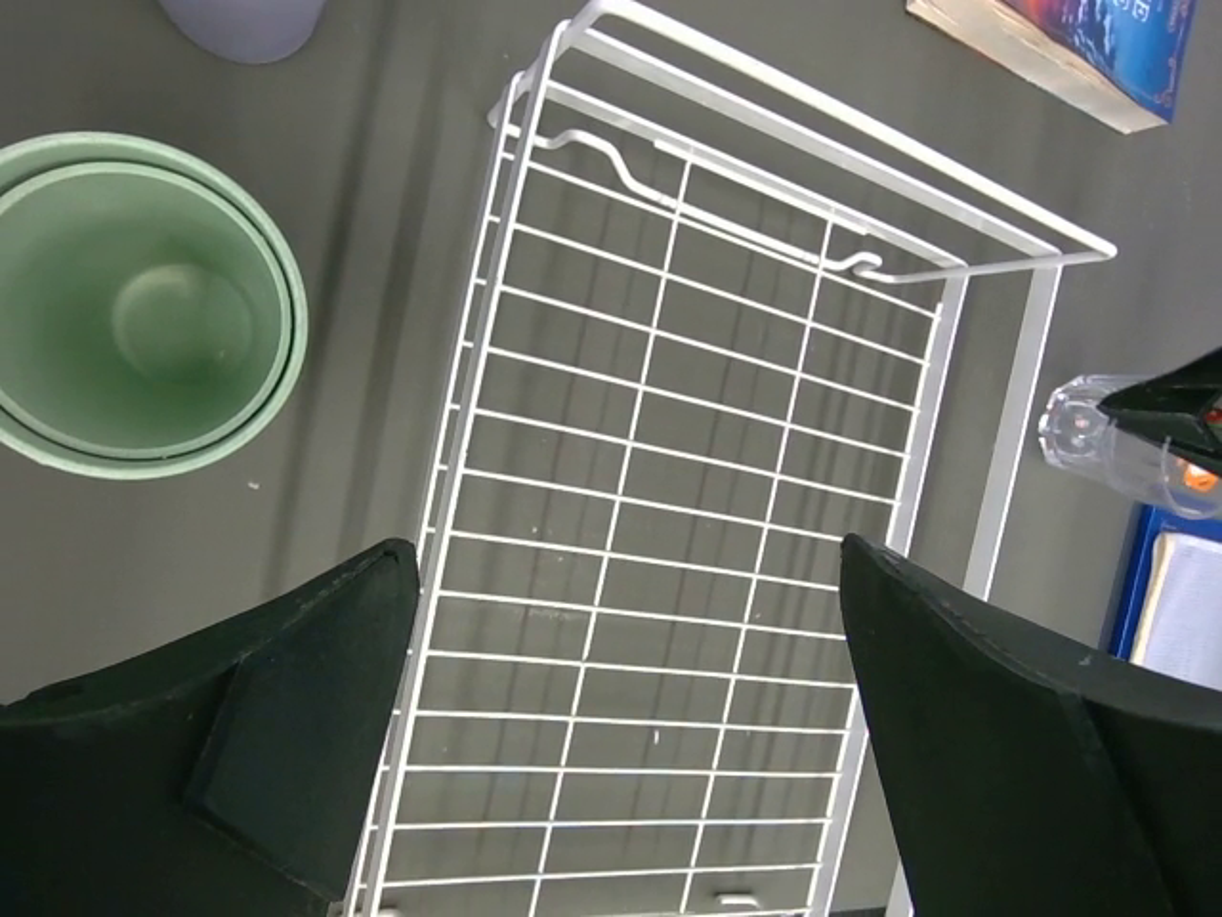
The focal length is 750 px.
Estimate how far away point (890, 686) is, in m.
0.118
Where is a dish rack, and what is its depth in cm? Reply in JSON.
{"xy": [715, 295], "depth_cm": 40.0}
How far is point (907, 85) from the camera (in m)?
0.432
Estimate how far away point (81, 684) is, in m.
0.079
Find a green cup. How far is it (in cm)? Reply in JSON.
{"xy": [155, 297], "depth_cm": 29.9}
